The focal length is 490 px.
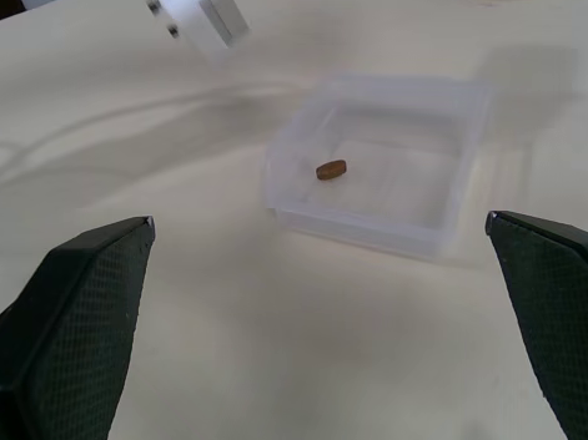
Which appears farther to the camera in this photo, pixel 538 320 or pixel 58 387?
pixel 538 320

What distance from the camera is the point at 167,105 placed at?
39.5 cm

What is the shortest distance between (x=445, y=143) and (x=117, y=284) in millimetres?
265

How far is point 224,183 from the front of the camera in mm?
310

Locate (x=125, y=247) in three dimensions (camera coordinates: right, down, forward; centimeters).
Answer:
(-2.9, 0.5, 8.5)

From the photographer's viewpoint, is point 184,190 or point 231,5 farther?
point 184,190

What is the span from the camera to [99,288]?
7.4 centimetres

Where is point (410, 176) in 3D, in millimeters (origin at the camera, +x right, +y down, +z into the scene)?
(68, -26, 291)

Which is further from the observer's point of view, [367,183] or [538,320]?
[367,183]

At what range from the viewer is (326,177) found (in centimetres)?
29.4

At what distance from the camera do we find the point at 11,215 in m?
0.322

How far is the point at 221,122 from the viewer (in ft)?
1.190

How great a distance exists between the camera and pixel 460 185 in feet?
0.909

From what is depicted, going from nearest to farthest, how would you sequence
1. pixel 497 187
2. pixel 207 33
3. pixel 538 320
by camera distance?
pixel 538 320
pixel 207 33
pixel 497 187

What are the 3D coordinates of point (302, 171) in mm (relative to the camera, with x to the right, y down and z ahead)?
(5, -31, 308)

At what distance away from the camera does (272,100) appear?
37.5 centimetres

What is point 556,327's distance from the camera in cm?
8.0

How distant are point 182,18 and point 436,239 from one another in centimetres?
15.7

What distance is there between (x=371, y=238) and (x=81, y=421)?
203mm

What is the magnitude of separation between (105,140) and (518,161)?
0.289m

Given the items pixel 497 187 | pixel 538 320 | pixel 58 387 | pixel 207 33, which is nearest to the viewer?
pixel 58 387

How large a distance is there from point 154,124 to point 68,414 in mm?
337
